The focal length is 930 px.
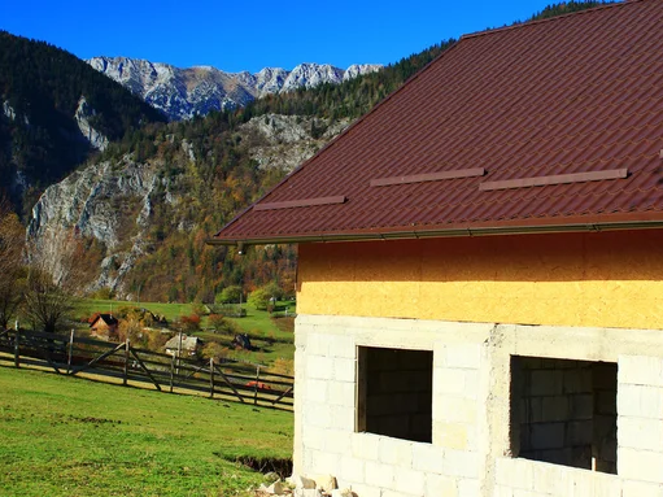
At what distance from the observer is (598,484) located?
382 inches

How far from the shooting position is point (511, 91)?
13.5 meters

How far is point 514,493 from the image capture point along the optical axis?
10554 millimetres

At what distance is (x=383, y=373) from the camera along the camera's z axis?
14054mm

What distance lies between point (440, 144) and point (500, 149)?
1.34m

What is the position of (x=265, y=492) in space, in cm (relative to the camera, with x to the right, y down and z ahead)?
(-93, 345, 1314)

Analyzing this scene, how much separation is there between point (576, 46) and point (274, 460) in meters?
9.05

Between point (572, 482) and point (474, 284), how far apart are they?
257cm

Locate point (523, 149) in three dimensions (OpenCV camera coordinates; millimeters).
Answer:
(2395, -1230, 11558)

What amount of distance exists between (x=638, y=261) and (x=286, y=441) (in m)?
12.3

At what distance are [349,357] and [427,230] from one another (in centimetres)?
277

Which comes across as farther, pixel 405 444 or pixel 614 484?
pixel 405 444

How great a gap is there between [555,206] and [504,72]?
5.20 meters

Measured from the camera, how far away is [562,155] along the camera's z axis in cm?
1091

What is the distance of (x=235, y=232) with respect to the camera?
1342 centimetres

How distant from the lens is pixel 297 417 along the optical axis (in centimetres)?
1340

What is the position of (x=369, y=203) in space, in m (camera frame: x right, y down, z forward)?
(0.50, -0.60, 12.32)

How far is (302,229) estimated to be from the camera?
12505 millimetres

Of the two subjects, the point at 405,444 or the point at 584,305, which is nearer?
the point at 584,305

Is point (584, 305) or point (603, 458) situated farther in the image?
point (603, 458)

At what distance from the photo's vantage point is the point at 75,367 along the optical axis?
97.3 ft
